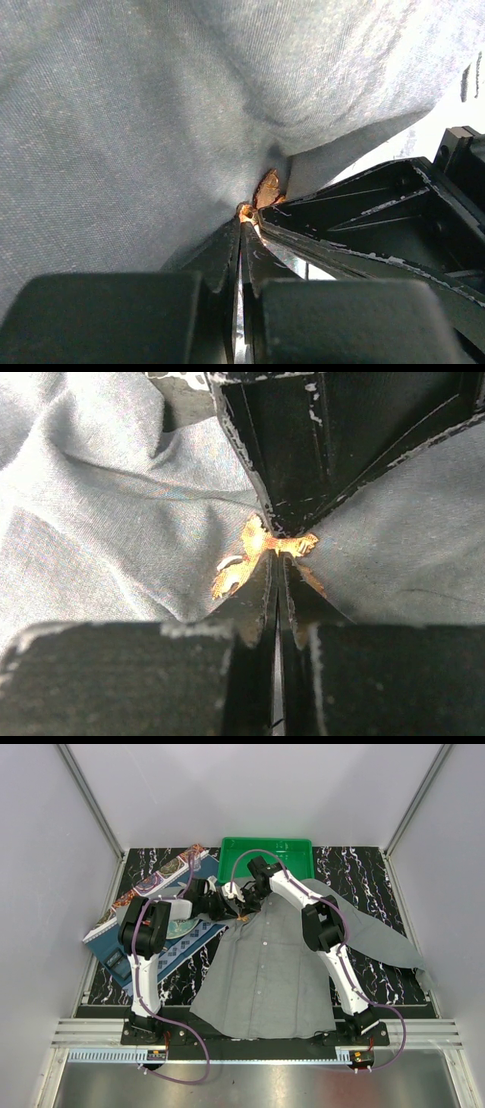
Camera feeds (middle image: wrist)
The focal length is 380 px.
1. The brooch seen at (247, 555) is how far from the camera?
The brooch seen at (247, 555) sits about 15.0 cm away.
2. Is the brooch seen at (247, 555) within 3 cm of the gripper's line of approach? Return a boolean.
true
